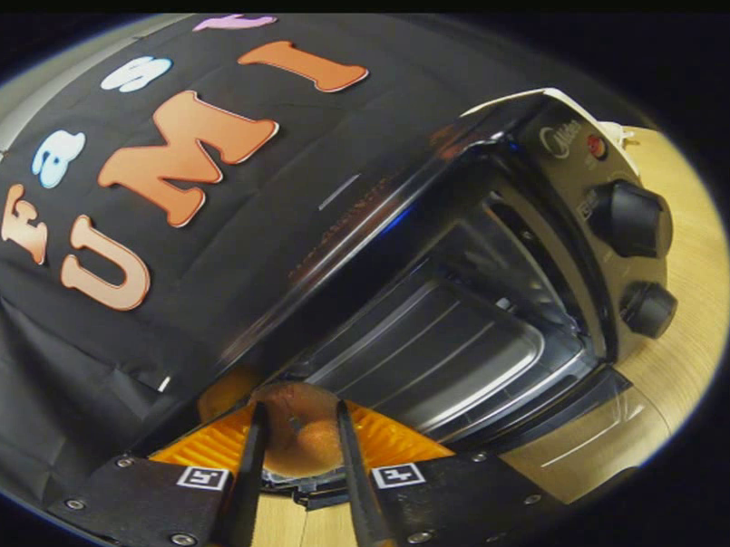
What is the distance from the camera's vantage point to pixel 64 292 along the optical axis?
522mm

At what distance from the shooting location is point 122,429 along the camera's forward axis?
568 mm

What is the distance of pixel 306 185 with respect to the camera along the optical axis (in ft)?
1.833

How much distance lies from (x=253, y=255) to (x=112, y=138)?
48.6cm

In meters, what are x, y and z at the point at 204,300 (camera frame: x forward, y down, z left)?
(0.626, 0.068, 0.377)

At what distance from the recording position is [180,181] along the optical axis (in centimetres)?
50.1

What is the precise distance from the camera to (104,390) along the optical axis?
0.599 m

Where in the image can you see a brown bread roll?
[296, 437]

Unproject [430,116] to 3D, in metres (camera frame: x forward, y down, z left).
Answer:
(0.535, -0.380, -0.157)

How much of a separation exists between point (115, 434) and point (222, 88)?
3.748ft

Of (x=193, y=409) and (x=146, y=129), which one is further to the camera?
(x=146, y=129)

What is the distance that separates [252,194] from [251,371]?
0.519 meters

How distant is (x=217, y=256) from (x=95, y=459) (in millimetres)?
830

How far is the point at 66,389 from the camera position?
491 millimetres

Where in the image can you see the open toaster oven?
[484,327]

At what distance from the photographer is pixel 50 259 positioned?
46.9 centimetres

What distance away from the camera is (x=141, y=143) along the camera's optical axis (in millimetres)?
444

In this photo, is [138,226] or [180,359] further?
[180,359]
